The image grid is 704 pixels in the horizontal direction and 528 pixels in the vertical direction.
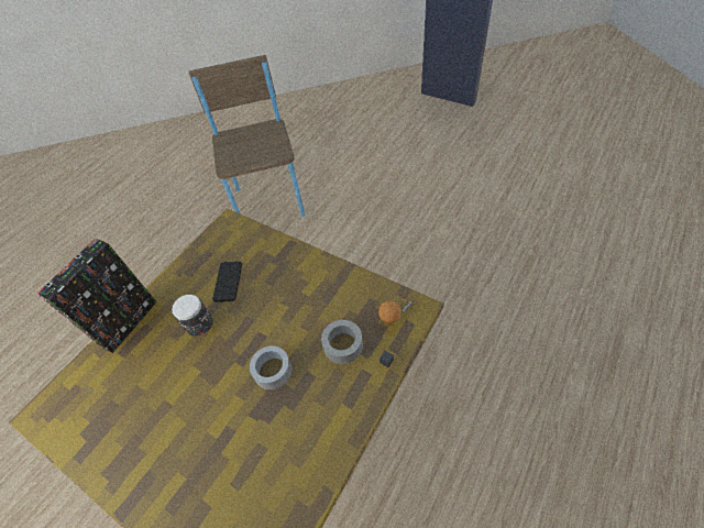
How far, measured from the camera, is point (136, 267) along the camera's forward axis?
2604 millimetres

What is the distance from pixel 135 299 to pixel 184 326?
0.189 meters

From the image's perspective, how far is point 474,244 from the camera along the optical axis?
8.210ft

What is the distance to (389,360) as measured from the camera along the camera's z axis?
45.79 inches

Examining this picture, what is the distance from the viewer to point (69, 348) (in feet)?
7.554

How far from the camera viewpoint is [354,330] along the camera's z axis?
3.953 feet

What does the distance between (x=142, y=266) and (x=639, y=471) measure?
270.8 centimetres

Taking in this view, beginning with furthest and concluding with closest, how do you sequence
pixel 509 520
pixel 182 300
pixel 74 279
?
pixel 509 520 > pixel 182 300 > pixel 74 279

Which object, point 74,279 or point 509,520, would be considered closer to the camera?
point 74,279

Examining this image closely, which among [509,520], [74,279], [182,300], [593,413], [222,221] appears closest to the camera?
[74,279]

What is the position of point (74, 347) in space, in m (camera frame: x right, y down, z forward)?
(-1.487, 0.445, 2.304)

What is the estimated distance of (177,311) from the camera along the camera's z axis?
121.5cm

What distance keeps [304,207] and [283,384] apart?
5.819ft

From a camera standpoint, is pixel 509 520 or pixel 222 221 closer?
pixel 222 221

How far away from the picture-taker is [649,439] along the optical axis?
1808 millimetres

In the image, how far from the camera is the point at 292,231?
2.680m

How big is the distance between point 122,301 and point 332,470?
2.494ft

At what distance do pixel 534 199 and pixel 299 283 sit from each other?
189.6cm

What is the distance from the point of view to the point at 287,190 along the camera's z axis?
2.907 m

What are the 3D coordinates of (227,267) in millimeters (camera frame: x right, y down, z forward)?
(-414, 13, 1428)

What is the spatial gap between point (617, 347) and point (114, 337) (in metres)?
2.131

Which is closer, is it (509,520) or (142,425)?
(142,425)

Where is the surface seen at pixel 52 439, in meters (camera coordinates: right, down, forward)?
(-0.791, 0.463, 1.137)
